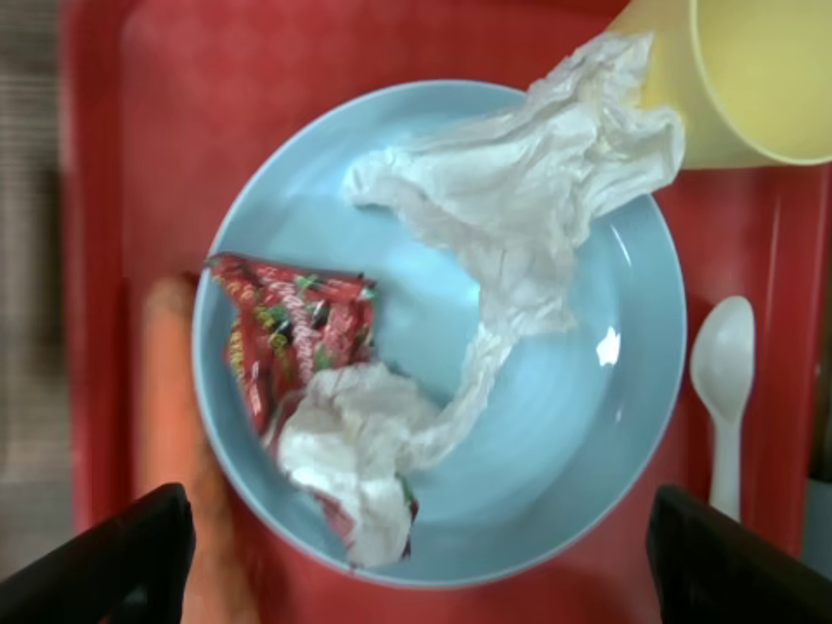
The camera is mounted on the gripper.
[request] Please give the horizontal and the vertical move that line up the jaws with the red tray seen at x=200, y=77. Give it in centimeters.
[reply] 7.8 cm to the left; 6.0 cm up
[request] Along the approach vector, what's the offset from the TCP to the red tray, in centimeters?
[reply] roughly 14.1 cm
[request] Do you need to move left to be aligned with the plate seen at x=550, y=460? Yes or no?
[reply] no
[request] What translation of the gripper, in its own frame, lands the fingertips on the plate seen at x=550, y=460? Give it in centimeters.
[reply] 5.3 cm to the right; 8.7 cm down; 11.4 cm forward
